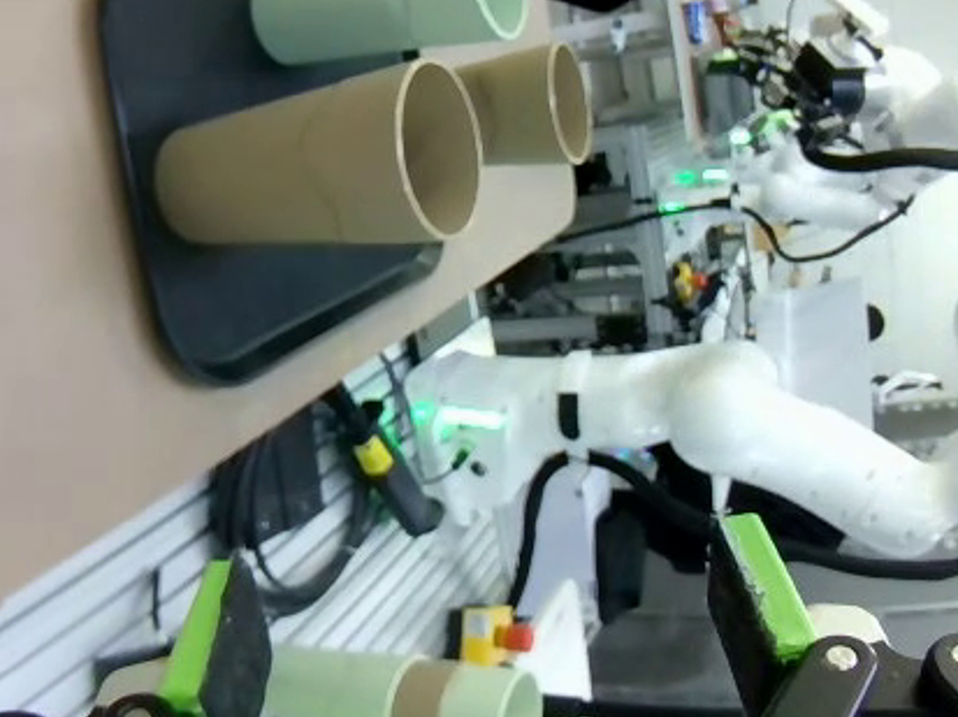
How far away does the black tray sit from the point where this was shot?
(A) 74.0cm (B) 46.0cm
(B)

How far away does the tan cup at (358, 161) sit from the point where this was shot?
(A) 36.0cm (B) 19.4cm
(A)

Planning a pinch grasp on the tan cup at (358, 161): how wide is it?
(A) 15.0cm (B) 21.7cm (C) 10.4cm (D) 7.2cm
(D)

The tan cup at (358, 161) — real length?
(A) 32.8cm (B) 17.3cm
(B)

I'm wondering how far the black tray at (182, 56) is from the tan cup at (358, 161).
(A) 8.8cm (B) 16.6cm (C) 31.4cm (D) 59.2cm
(B)

